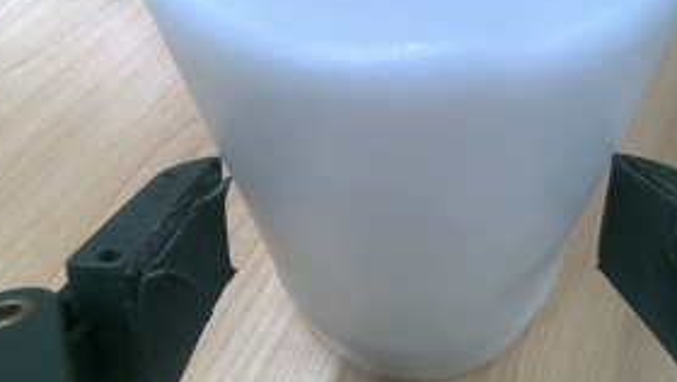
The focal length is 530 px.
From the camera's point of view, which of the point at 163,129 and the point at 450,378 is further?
the point at 163,129

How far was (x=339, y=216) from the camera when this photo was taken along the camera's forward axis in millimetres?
92

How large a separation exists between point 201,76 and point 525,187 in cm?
5.3

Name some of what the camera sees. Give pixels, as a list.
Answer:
- white plastic container (417, 110)

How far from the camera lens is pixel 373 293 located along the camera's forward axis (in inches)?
4.51

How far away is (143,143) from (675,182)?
188mm

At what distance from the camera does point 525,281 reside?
0.099 m

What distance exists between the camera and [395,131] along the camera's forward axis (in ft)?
0.235

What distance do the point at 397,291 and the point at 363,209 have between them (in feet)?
0.099

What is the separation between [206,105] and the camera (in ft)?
0.242

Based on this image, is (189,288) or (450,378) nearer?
(189,288)

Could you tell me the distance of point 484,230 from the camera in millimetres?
93

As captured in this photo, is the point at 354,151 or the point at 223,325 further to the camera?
the point at 223,325

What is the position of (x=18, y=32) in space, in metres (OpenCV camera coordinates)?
(-0.160, -0.079, 0.262)

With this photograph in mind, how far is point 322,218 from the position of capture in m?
0.095

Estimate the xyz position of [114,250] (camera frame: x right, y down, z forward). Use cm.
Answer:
(-2.9, 0.8, 7.0)

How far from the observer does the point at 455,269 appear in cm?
10.3

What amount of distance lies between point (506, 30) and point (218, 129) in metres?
0.044
